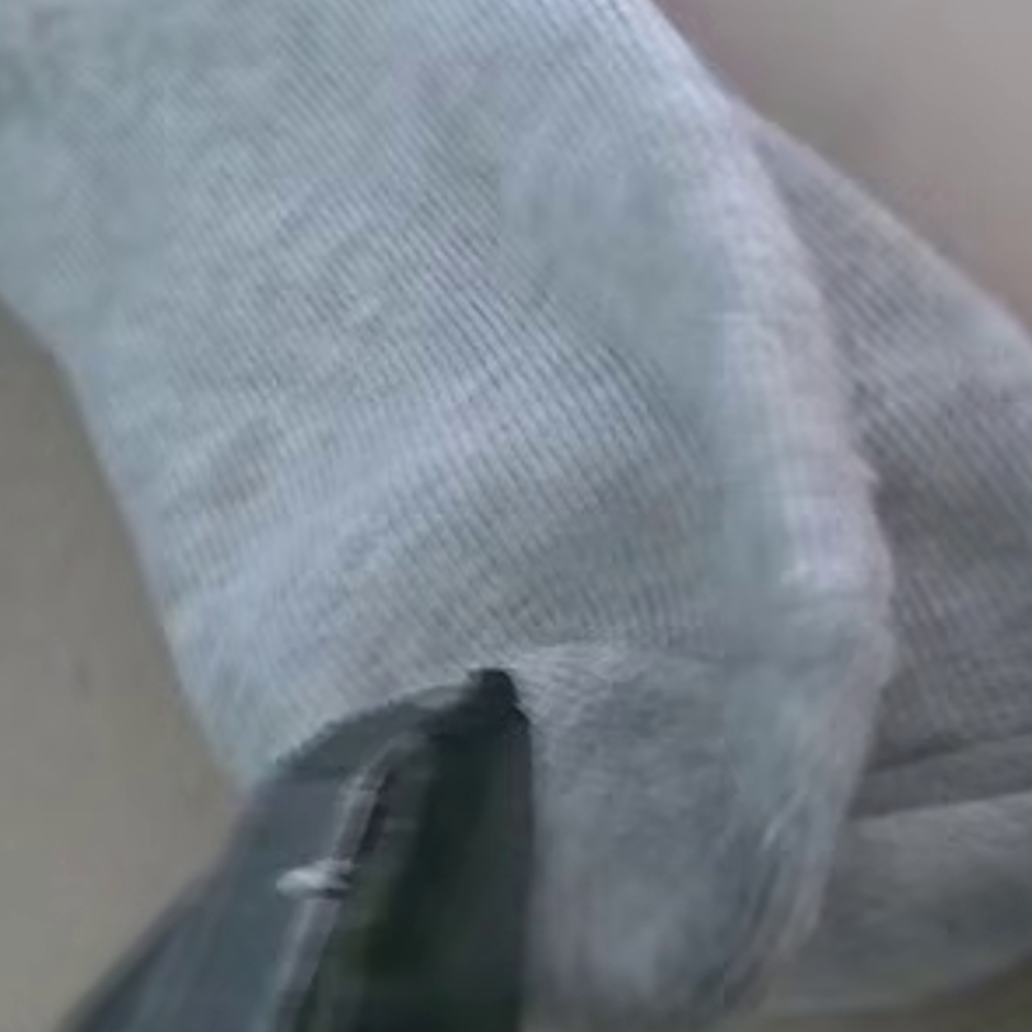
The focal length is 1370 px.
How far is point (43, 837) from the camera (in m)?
0.15
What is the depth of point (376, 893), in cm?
6.6
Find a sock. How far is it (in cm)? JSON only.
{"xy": [481, 351], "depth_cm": 13.0}
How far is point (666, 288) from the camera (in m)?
0.12
